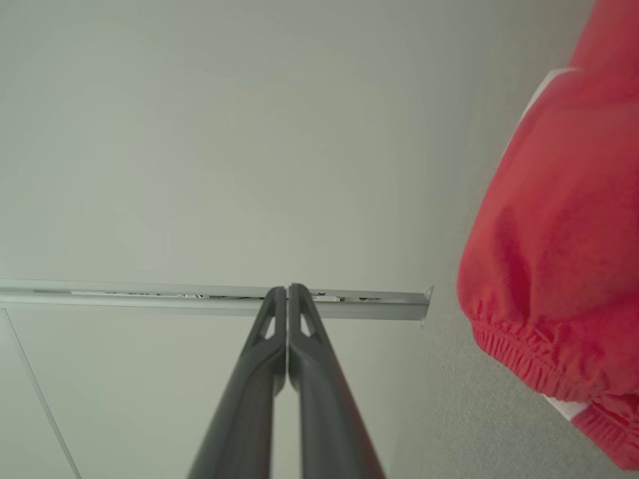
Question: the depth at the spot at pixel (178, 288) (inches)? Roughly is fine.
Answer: 29 inches.

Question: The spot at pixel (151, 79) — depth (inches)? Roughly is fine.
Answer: 22 inches.

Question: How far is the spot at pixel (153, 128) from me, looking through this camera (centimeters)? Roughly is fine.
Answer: 60 centimeters.

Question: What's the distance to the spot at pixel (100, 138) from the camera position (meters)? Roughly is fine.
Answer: 0.60 meters.

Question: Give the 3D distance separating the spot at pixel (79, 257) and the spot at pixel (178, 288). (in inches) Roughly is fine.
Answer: 9 inches.

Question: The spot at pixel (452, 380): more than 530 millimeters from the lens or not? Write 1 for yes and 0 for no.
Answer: 0

